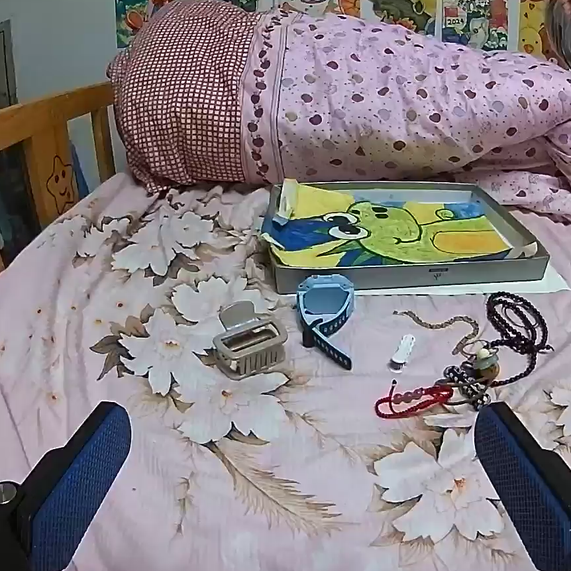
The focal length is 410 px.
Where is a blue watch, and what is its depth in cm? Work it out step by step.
Position in the image: (324, 311)
Edges: (299, 320), (346, 322)
Apparent span = √((346 − 299)² + (322 − 320)²) = 47 px
True span ≈ 4.5 cm
Depth = focal length × true span / apparent span = 410 × 4.5 / 47 = 39.3 cm
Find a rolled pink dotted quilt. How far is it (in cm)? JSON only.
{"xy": [396, 108], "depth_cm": 59.0}
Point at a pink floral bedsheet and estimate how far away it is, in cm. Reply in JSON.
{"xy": [270, 559], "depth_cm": 20.1}
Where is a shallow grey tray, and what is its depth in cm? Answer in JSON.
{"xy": [409, 277], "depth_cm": 44.7}
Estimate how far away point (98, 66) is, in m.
1.144
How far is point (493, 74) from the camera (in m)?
0.565
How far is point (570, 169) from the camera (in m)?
0.586
